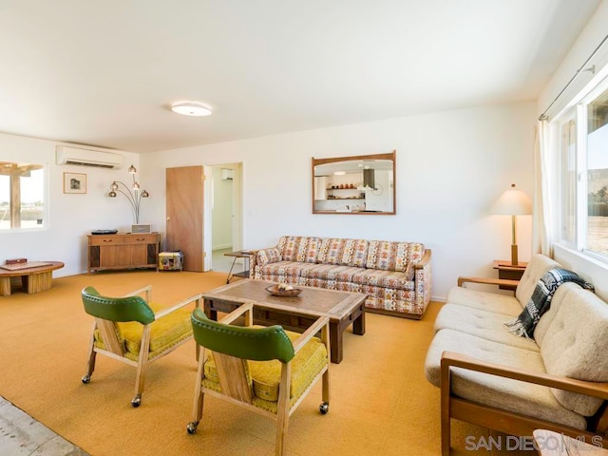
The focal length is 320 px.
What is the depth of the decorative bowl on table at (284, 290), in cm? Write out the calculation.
Endpoints: (265, 289), (302, 291)
Actual size ≈ 33.2 cm
Size in the image = √((302 - 265)² + (291 - 289)²) = 37 px
Depth = focal length × actual size / size in the image = 320 × 33.2 / 37 = 287.1 cm
